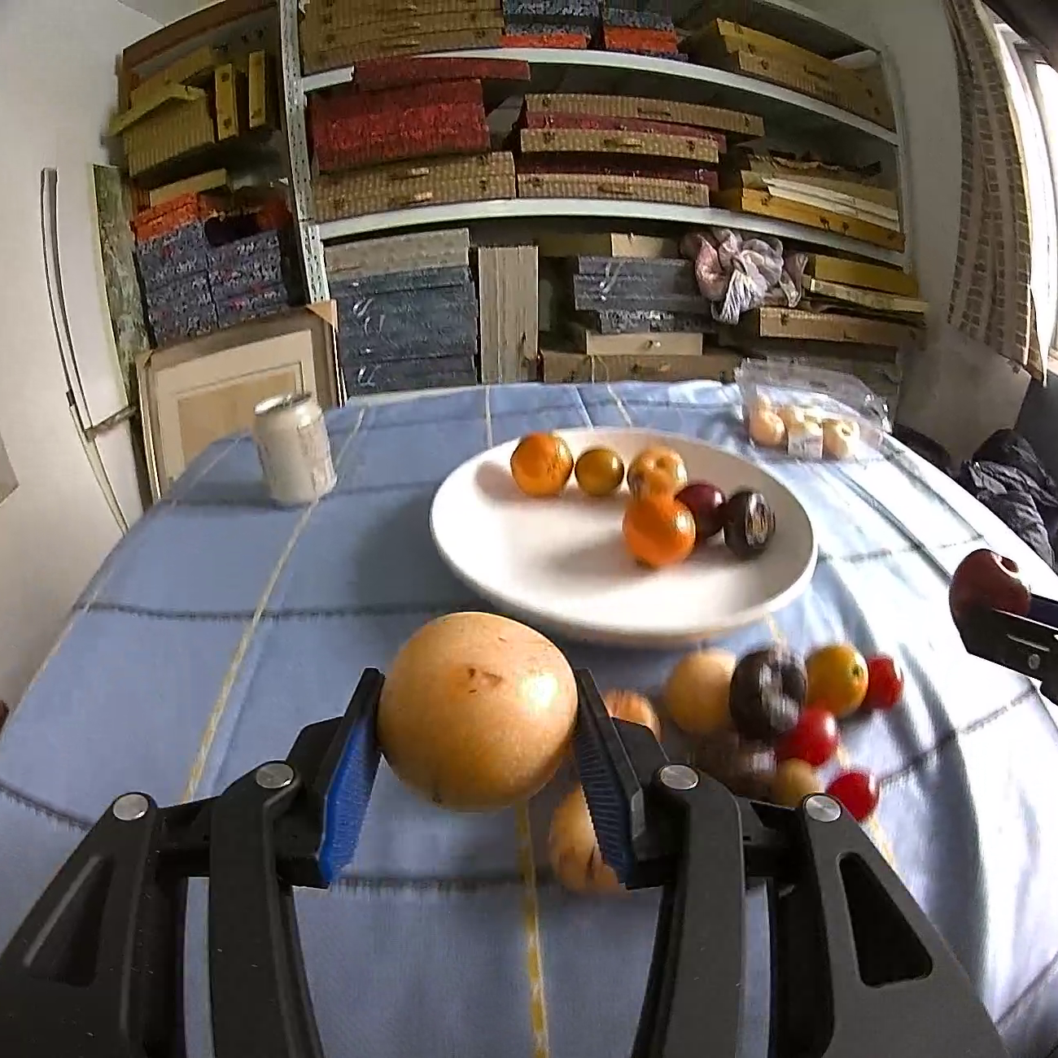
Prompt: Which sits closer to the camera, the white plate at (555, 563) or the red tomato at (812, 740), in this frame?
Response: The red tomato.

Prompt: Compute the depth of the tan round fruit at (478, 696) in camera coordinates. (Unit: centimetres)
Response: 9.3 cm.

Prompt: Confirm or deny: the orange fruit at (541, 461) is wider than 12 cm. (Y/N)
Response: N.

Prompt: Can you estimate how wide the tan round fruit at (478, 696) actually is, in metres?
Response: 0.040 m.

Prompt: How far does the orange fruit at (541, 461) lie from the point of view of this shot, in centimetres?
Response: 36.0 cm.

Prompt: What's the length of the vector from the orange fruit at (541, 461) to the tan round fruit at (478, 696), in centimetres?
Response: 28.7 cm.

